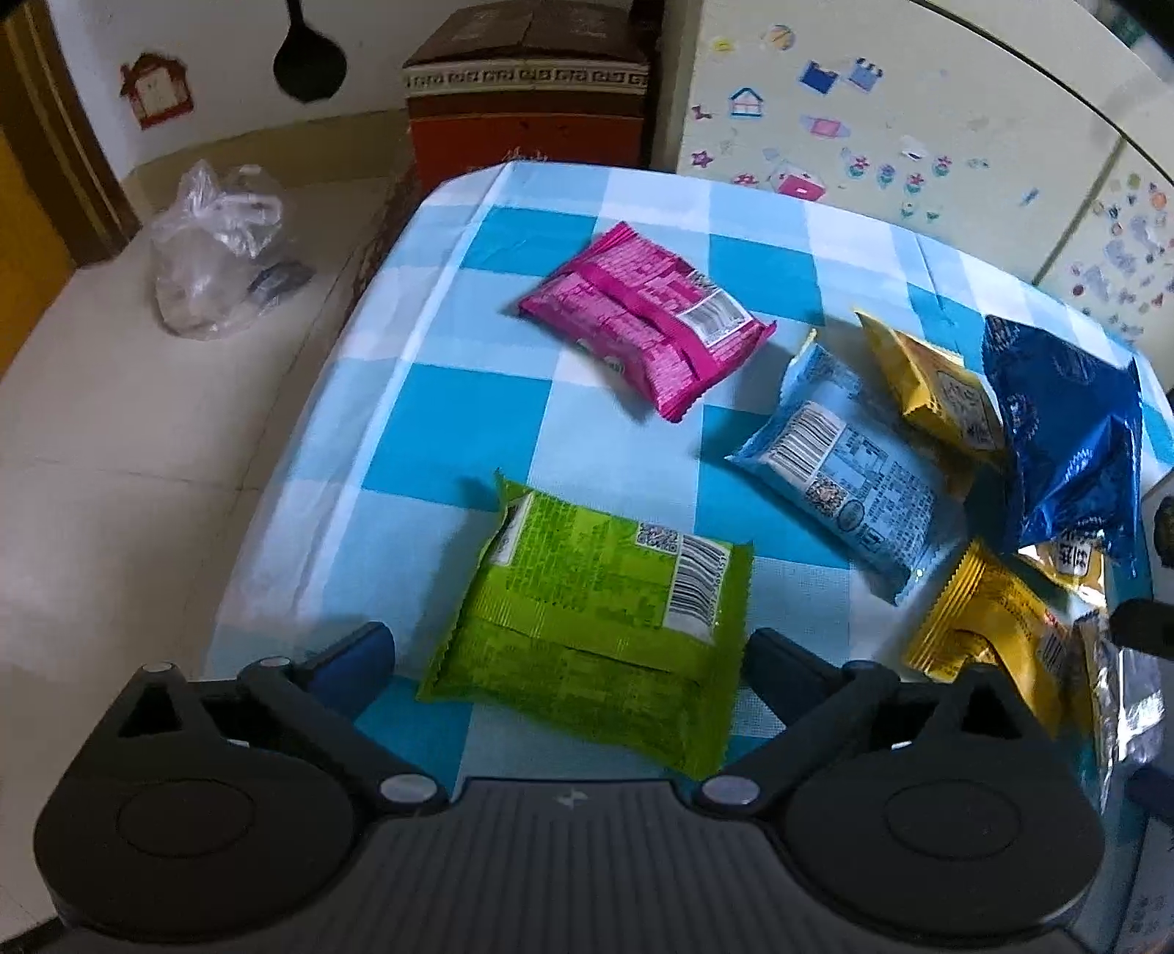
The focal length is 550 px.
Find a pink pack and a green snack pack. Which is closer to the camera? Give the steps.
Pink pack: pixel (646, 323), depth ~ 18.5 cm
Green snack pack: pixel (588, 602), depth ~ 14.2 cm
Compare the depths: 14.2 < 18.5
Closer: green snack pack
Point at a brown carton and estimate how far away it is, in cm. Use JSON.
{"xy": [529, 96], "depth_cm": 35.9}
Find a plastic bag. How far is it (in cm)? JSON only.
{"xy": [213, 250], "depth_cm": 46.6}
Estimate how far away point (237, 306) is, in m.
0.559
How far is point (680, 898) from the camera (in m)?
0.044
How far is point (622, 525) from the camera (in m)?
0.152
